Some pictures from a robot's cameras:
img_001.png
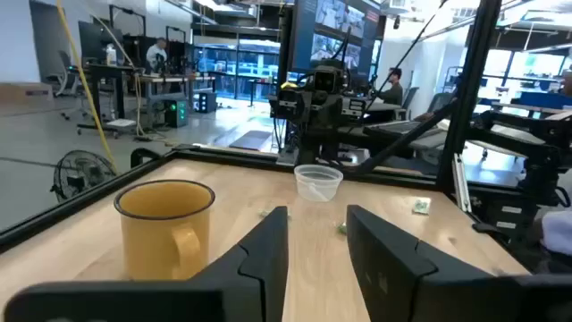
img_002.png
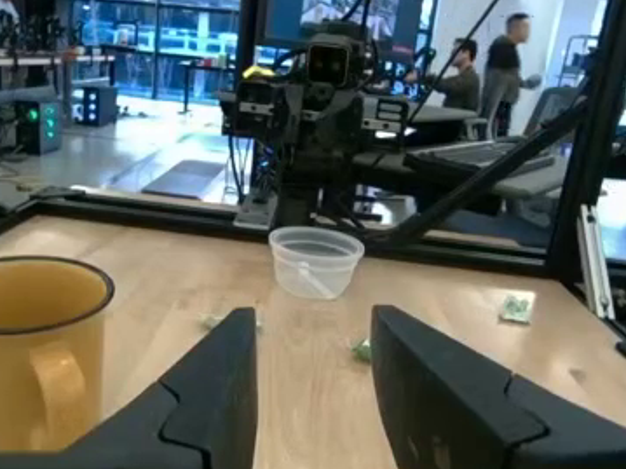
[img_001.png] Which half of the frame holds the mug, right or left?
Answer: left
